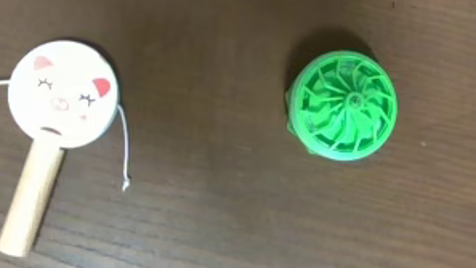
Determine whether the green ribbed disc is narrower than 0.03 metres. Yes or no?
No.
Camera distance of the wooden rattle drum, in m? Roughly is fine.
0.24
